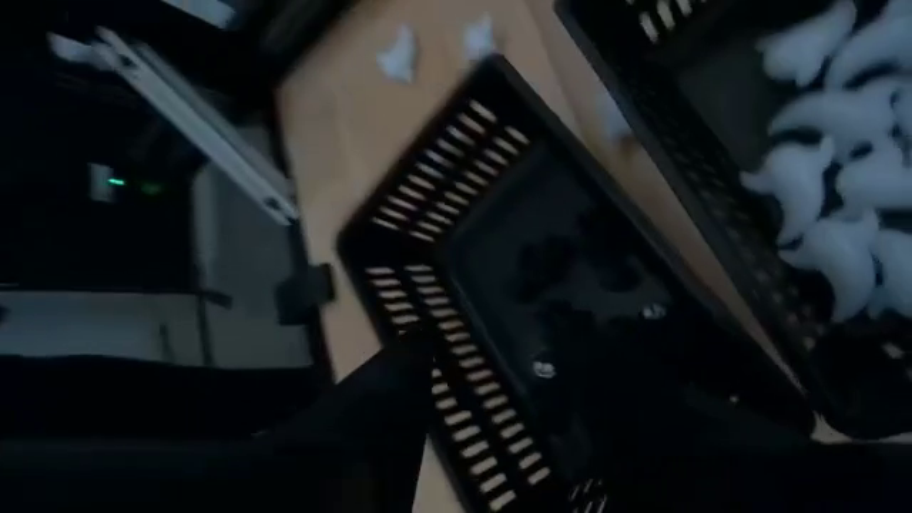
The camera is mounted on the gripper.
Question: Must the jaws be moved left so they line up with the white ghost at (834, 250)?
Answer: no

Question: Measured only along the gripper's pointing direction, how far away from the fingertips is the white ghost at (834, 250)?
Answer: Something like 36 millimeters.

